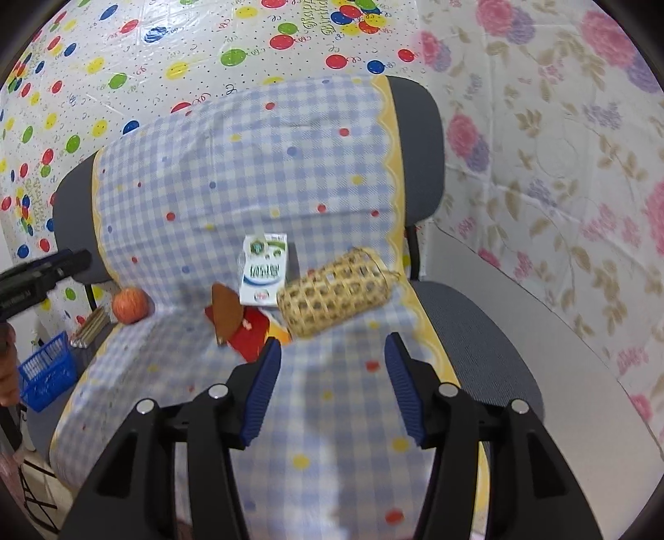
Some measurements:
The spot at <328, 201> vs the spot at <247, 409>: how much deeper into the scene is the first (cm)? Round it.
30
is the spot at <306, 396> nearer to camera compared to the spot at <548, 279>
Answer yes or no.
Yes
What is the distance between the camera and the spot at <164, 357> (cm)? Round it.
29
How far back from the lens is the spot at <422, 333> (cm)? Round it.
30
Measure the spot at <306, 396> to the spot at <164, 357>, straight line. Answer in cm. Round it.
21
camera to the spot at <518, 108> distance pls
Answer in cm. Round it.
29
